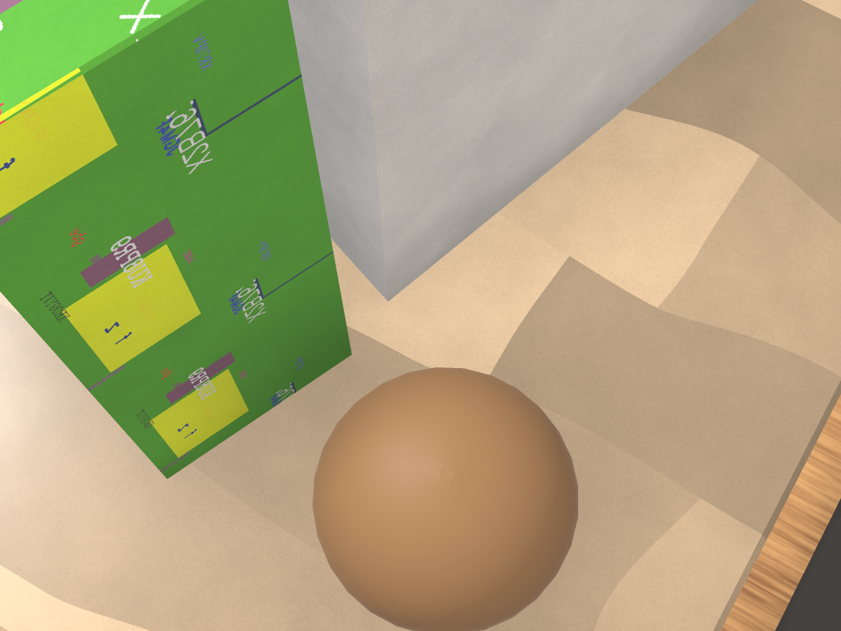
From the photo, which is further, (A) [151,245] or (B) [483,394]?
(B) [483,394]

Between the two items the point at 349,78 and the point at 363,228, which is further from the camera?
the point at 363,228

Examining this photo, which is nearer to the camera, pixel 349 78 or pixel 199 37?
pixel 199 37

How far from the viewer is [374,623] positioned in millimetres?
378

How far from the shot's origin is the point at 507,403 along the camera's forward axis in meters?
0.338

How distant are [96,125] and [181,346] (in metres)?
0.106

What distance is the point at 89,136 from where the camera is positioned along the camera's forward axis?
0.213 meters

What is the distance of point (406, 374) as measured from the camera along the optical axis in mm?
351

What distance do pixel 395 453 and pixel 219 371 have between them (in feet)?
0.161

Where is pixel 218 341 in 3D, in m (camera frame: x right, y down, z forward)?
(-0.047, 0.006, 0.323)

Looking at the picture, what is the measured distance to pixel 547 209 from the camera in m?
0.415

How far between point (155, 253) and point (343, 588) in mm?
149

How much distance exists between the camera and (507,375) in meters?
0.399

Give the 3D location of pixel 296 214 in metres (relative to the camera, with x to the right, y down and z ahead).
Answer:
(-0.026, -0.021, 0.289)

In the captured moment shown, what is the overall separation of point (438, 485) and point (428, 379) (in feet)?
0.103

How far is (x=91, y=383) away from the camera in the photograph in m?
0.297

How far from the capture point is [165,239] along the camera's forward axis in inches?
10.25
